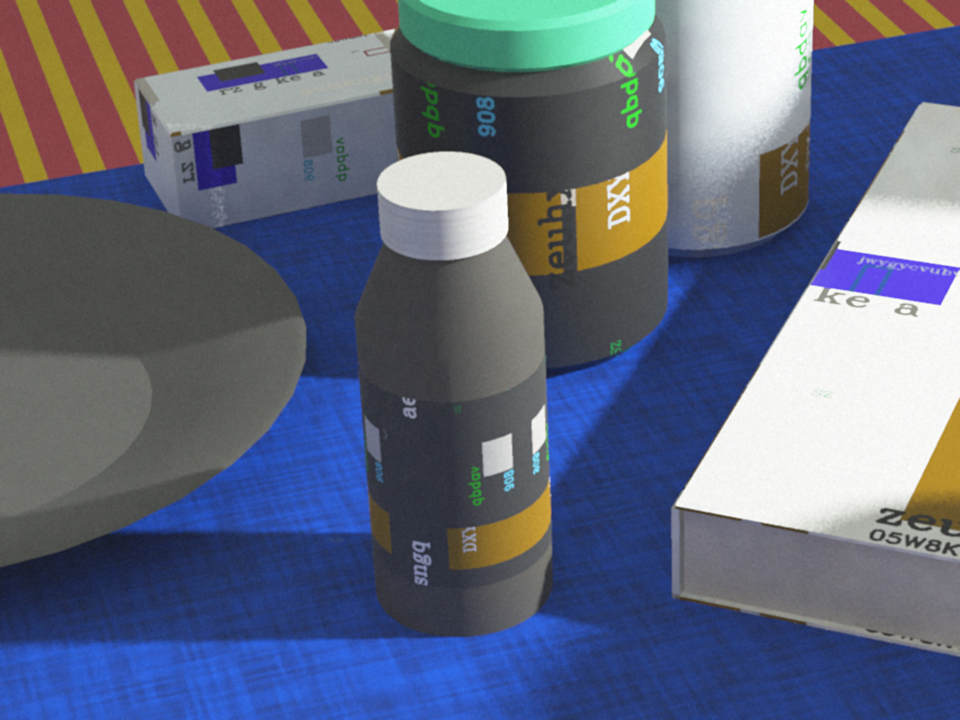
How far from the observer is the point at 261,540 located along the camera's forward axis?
0.697 m

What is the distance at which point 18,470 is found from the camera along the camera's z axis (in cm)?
72.4

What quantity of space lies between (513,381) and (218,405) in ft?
0.440

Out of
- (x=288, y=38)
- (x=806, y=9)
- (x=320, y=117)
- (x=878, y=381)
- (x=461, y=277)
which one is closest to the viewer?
(x=461, y=277)

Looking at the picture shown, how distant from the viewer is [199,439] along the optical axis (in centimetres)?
71.6

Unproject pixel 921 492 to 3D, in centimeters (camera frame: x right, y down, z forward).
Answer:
(10.9, 3.3, 65.2)

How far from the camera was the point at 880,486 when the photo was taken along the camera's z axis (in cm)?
65.5

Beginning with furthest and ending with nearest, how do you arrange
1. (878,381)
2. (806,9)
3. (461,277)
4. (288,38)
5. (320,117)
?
(288,38)
(320,117)
(806,9)
(878,381)
(461,277)

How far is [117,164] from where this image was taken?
2.525 meters

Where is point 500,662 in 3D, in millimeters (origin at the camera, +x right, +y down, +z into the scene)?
(5, 74, 647)

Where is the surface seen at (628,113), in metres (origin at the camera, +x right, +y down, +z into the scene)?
(0.041, -0.068, 0.726)

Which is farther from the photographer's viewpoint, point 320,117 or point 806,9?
point 320,117

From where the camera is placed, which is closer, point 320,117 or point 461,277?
point 461,277

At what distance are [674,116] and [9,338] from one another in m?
0.209

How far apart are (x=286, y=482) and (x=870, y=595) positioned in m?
0.168

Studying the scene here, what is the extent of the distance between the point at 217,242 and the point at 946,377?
0.231 metres

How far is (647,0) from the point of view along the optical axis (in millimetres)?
725

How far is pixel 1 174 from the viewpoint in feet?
8.259

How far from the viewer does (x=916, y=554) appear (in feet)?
2.071

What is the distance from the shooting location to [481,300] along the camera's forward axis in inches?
24.23

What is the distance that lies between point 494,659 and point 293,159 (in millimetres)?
251

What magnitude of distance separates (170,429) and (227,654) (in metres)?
0.096
